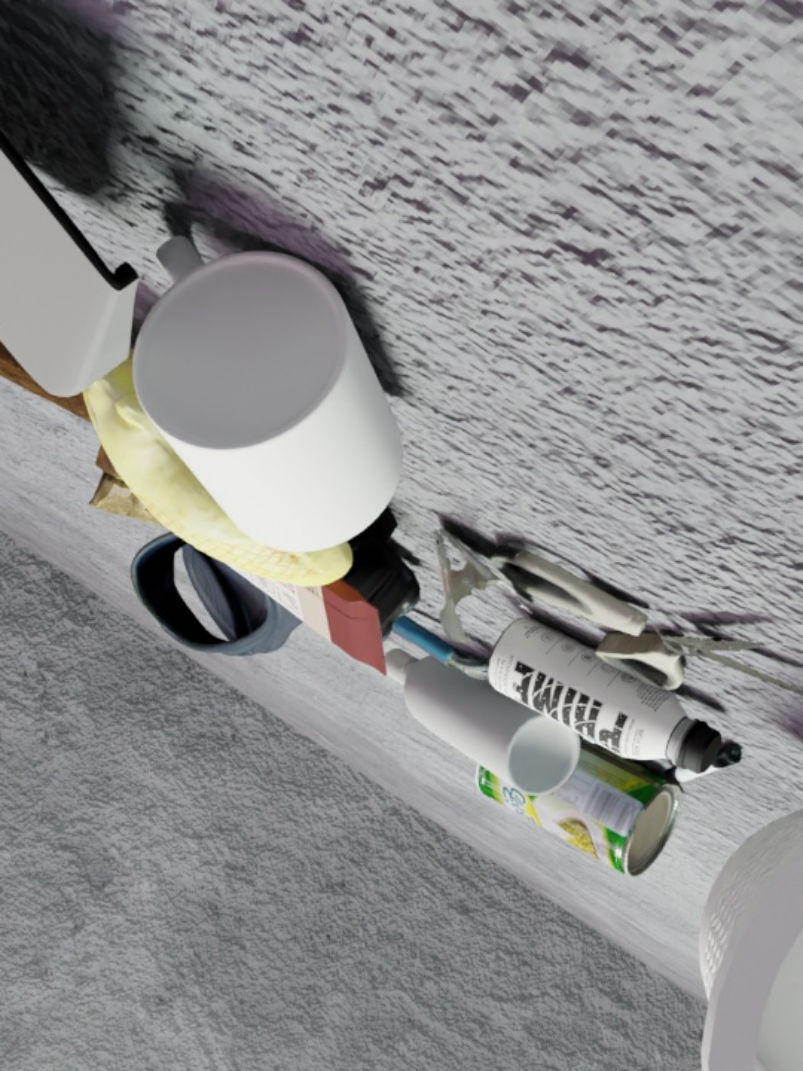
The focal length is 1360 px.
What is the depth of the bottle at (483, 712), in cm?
89.5
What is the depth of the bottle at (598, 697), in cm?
66.9
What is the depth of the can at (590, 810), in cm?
89.5
